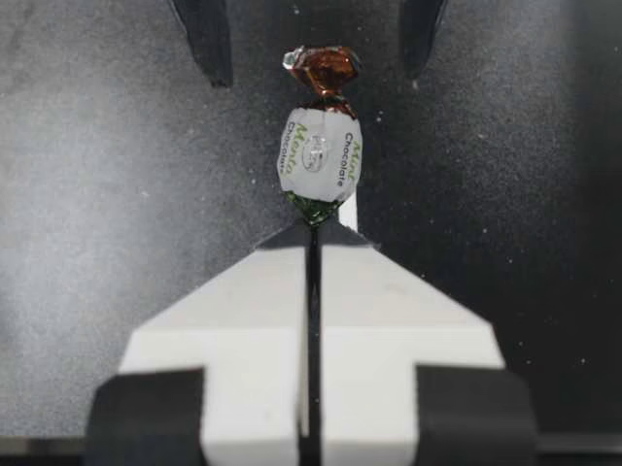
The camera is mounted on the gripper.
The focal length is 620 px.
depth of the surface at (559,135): 0.34 m
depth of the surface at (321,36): 0.35 m
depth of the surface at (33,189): 0.34 m
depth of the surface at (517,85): 0.34 m
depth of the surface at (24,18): 0.36 m
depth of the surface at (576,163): 0.33 m
